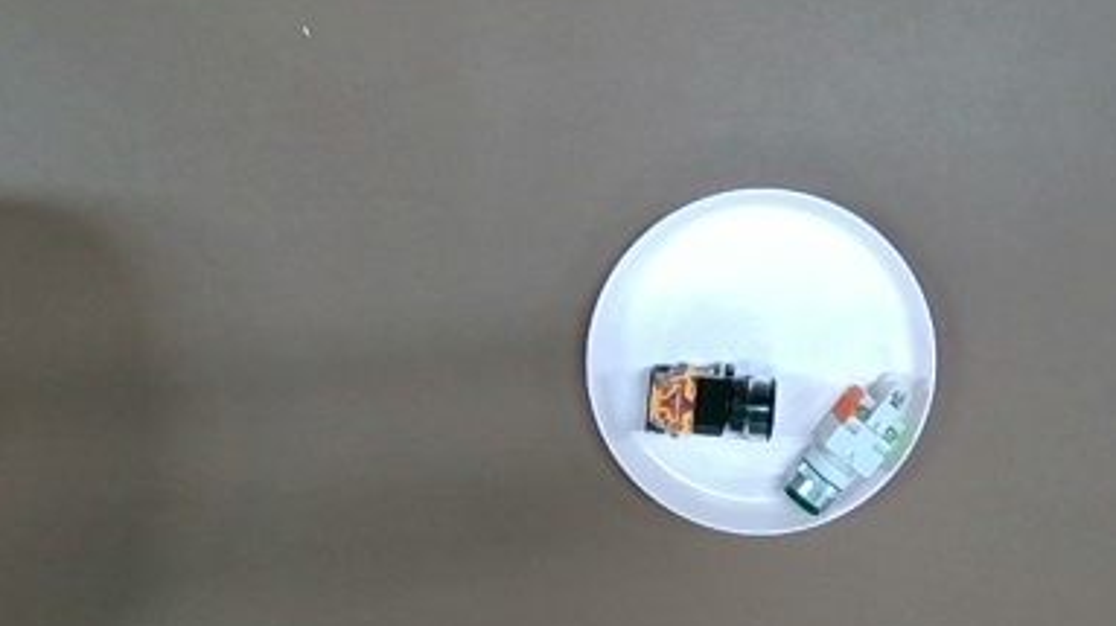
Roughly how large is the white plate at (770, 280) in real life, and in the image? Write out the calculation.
True size ~ 18.4 cm
Edges: (587, 362), (933, 362)
Size in pixels = 933 - 587 = 346 px
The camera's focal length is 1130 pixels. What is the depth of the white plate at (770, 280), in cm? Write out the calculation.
Distance = focal length * true size / size in pixels = 1130 * 18.4 / 346 = 60.1 cm
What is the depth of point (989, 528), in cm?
62.1
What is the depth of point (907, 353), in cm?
60.3
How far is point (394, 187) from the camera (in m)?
0.60
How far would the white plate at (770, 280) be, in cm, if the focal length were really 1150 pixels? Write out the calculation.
Distance = focal length * true size / size in pixels = 1150 * 18.4 / 346 = 61.2 cm
